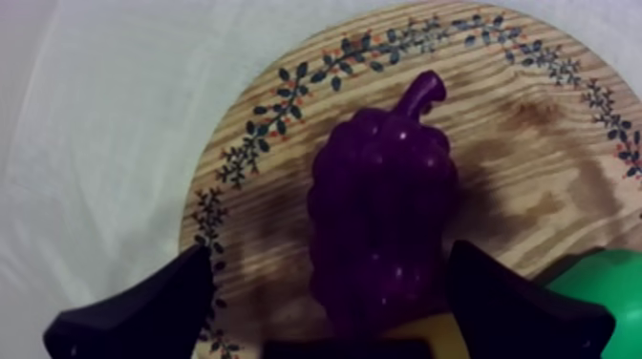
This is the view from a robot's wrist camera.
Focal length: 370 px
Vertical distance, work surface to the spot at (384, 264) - 0.05 m
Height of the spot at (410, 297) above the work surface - 0.05 m
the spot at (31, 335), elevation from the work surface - 0.00 m
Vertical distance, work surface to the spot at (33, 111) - 0.00 m
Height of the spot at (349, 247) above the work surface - 0.05 m
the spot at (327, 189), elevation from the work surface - 0.05 m
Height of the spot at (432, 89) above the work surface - 0.03 m
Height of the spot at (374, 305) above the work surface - 0.05 m
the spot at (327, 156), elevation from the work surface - 0.04 m
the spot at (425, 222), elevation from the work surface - 0.05 m
